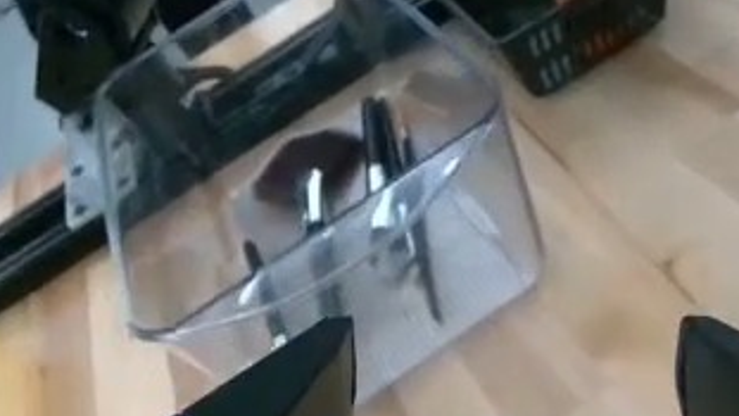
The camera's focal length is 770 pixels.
Comparing the spot at pixel [602, 229] and the spot at pixel [666, 10], the smaller distance from the camera belongs to the spot at pixel [602, 229].
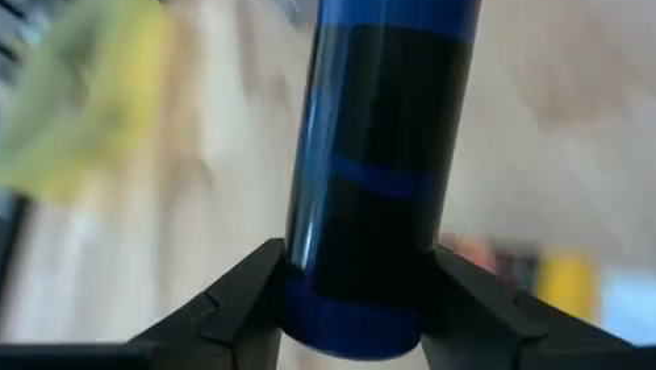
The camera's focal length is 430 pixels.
Comparing the spot at pixel [201, 195] and the spot at pixel [518, 37], the smaller distance from the camera belongs to the spot at pixel [518, 37].
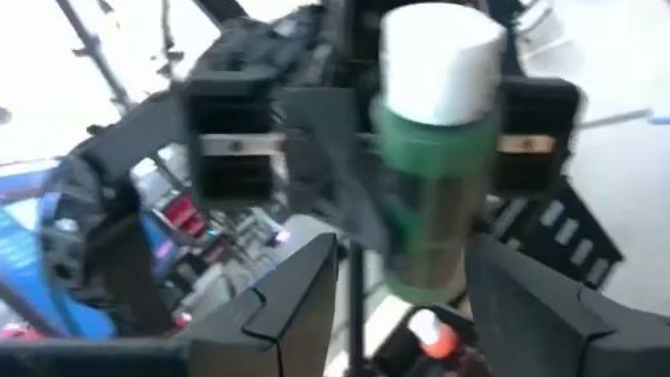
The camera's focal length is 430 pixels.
Comparing the spot at pixel [557, 234] and the spot at pixel [467, 323], the smaller distance from the camera belongs to the spot at pixel [467, 323].
